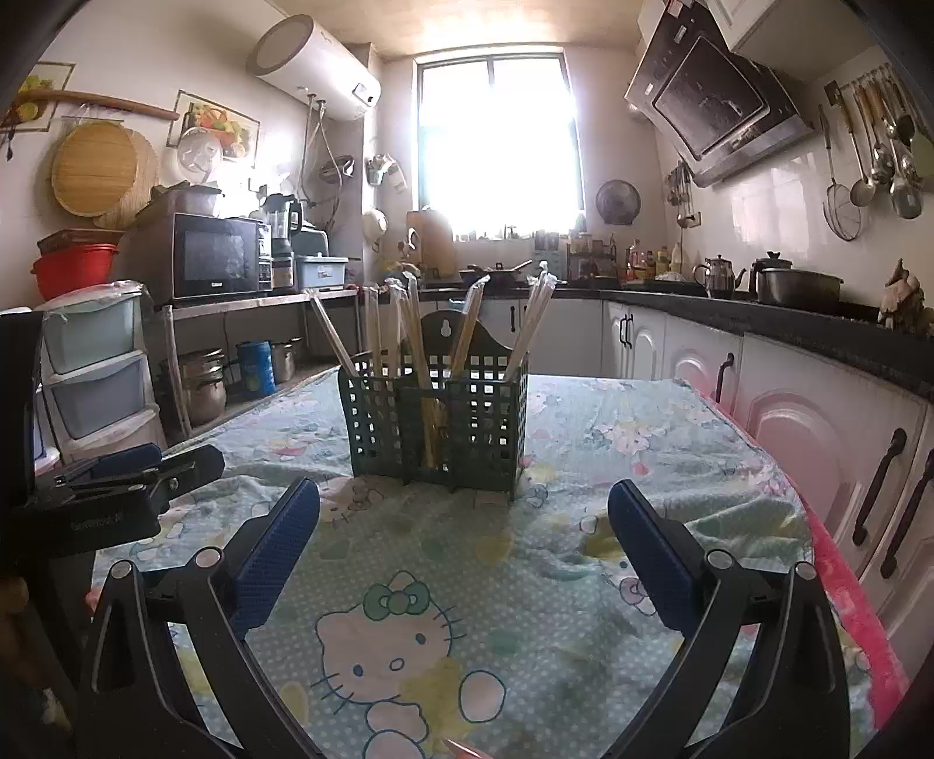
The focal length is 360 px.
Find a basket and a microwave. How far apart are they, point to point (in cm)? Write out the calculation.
Basket: at (481, 441), depth ≈ 31.3 cm
Microwave: at (186, 257), depth ≈ 76.0 cm
Gap in the image plane ≈ 92.5 cm
Depth gap = 76.0 − 31.3 = 44.7 cm
Total distance = √(gap in the image plane² + depth gap²) = √(92.5² + 44.7²) = 102.7 cm
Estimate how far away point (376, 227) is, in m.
2.066
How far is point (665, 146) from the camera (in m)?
1.634
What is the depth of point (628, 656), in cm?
13.6
